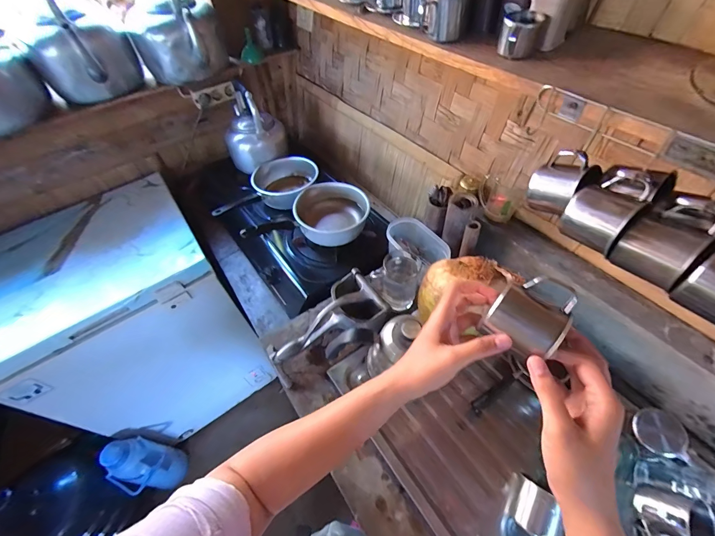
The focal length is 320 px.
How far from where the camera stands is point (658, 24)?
43.8cm

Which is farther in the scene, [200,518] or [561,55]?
[561,55]

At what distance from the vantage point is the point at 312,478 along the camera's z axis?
344mm

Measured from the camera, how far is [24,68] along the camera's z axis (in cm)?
85.0

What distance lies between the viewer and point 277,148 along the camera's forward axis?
103.6 centimetres

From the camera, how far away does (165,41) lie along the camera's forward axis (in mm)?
870

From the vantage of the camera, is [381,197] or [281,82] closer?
[381,197]

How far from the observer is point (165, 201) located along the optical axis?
3.715 feet

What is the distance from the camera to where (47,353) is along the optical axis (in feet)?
2.539

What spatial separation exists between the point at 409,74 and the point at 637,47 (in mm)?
494

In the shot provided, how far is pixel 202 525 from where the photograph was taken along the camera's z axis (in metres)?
0.267

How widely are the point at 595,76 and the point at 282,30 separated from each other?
3.415 ft

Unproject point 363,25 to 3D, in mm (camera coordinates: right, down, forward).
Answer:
(12, -451, 593)

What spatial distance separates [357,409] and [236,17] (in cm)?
118.1

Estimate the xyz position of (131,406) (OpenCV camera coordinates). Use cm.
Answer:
(-77.8, 47.8, 110.1)

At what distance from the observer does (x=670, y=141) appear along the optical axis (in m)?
0.325

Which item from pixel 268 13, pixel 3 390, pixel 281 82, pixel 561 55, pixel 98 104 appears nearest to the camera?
pixel 561 55

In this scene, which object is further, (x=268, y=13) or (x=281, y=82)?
(x=281, y=82)

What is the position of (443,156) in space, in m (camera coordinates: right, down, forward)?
(0.218, -0.284, 0.811)

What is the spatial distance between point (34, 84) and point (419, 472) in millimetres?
1404

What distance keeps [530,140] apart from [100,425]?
148.3 centimetres

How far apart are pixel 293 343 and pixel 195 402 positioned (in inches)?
36.78

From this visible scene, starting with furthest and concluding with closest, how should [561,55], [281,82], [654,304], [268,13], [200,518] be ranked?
[281,82] → [268,13] → [654,304] → [561,55] → [200,518]
